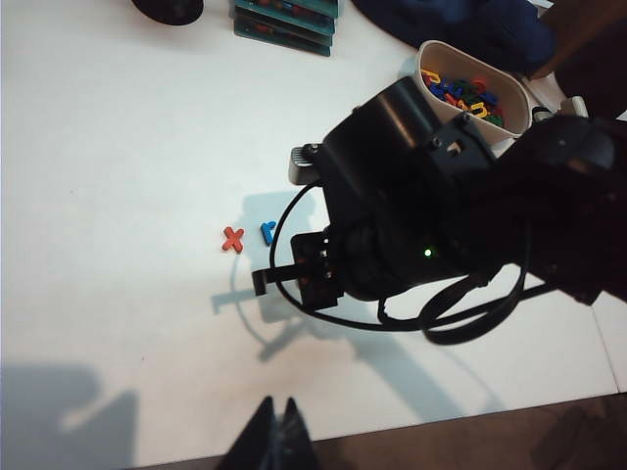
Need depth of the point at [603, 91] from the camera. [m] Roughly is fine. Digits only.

0.75

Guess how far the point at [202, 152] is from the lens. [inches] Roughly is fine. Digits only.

19

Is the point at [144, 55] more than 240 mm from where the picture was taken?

yes

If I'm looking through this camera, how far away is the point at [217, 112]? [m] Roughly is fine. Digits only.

0.50

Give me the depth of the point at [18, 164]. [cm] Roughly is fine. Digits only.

40

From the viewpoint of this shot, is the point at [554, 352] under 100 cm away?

yes

